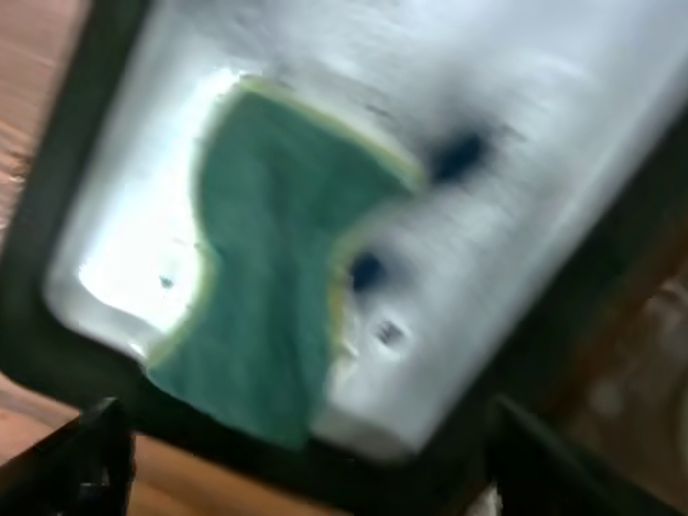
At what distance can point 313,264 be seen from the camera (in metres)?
0.156

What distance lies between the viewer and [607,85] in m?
0.173

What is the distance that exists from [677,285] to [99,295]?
0.789 feet

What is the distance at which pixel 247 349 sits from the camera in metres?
0.163

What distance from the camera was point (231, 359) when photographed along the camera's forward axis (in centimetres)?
16.5

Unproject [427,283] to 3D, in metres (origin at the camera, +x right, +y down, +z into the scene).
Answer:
(0.033, 0.010, 0.190)

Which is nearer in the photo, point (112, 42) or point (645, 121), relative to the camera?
point (112, 42)

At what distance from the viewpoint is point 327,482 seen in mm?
192

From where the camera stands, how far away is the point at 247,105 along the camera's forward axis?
0.138 metres

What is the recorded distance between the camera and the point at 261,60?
0.159 m

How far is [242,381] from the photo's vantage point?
0.167 metres

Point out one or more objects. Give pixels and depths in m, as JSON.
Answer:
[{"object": "sponge", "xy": [273, 273], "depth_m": 0.154}]

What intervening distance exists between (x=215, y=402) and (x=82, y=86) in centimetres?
12.4

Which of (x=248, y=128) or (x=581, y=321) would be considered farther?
(x=581, y=321)

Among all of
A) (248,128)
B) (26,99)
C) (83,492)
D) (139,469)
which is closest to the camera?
(83,492)

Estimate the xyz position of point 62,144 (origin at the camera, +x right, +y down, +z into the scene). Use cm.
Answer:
(-10.3, -4.2, 16.2)

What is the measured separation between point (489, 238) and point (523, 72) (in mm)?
61

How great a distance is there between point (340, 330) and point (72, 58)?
5.61 inches
